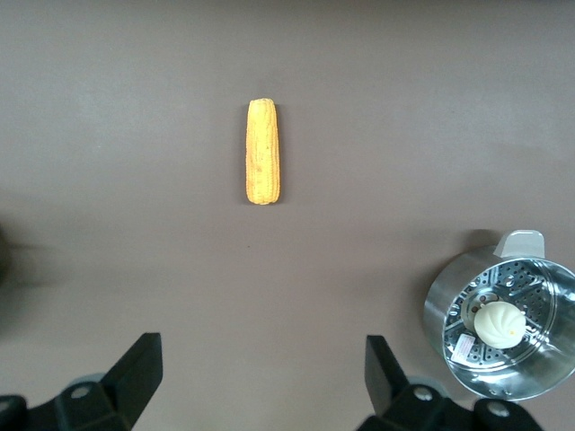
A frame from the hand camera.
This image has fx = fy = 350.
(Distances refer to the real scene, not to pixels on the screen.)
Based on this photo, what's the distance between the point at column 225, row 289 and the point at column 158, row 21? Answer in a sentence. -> The vector from the point at column 225, row 289 to the point at column 158, row 21 has a length of 431 millimeters.
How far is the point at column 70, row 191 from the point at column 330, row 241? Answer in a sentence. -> The 3D distance between the point at column 70, row 191 and the point at column 330, row 241 comes to 429 millimeters.
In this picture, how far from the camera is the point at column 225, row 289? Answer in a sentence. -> Relative to the camera, the point at column 225, row 289 sits at a depth of 588 millimeters.
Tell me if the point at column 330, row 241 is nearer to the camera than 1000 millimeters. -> Yes.
